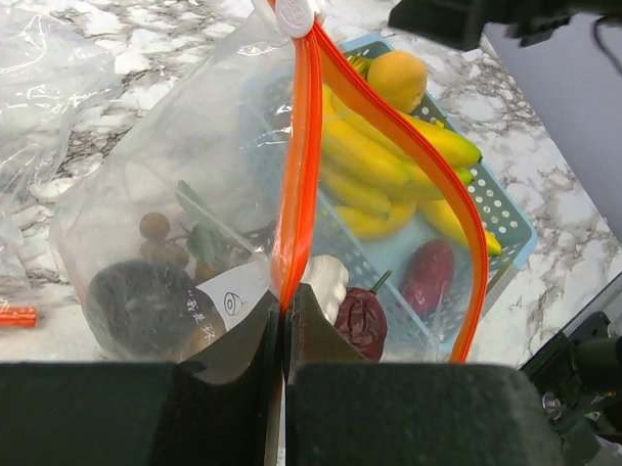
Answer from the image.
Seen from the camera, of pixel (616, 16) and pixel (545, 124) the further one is pixel (545, 124).
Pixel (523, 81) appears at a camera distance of 72.6 centimetres.
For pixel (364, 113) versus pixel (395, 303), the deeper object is pixel (395, 303).
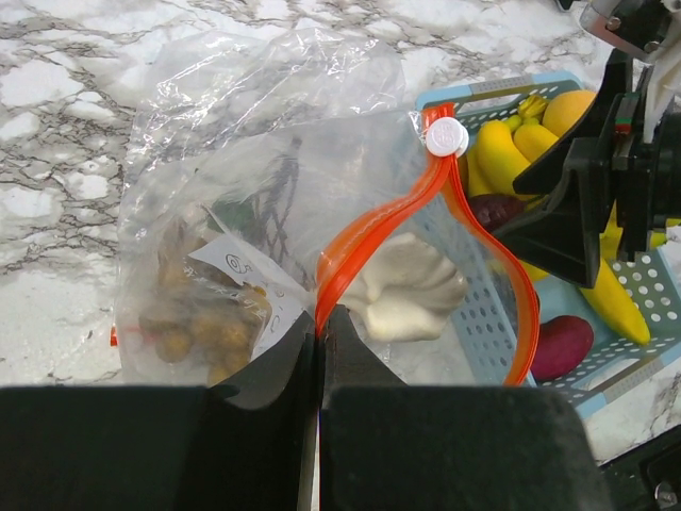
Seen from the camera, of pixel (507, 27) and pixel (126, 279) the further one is pixel (507, 27).
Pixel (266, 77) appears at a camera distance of 40.4 centimetres.
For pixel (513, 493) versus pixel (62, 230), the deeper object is pixel (62, 230).
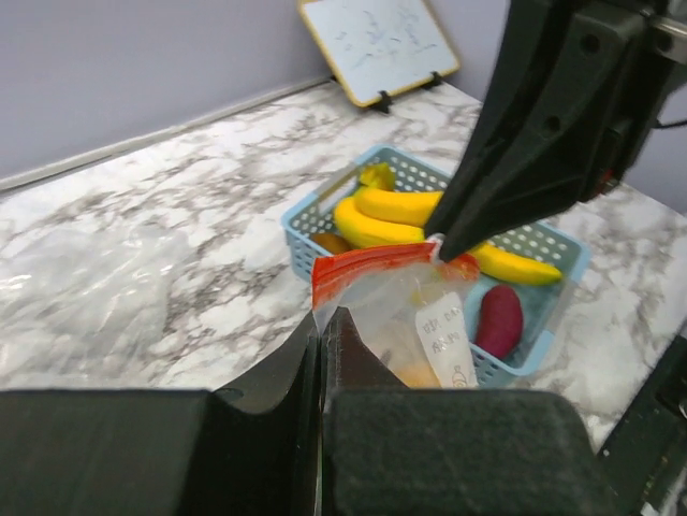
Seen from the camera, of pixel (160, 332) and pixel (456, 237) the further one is pixel (160, 332).
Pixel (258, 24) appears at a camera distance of 69.9 centimetres.
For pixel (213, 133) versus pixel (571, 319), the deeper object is pixel (213, 133).
